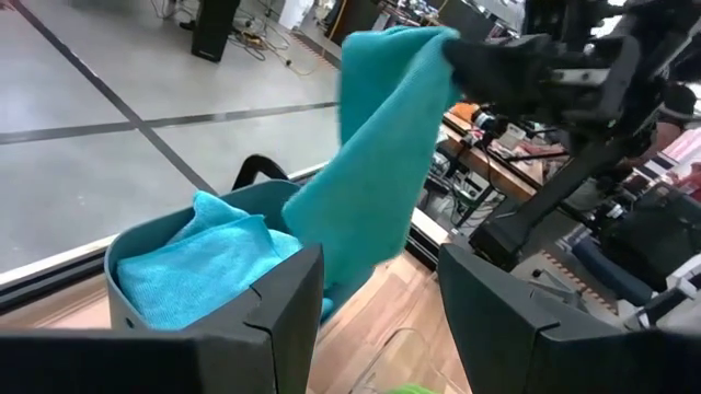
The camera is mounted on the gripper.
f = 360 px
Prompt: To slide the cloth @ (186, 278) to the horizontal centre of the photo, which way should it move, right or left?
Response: right

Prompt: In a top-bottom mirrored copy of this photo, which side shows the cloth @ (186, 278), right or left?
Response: left

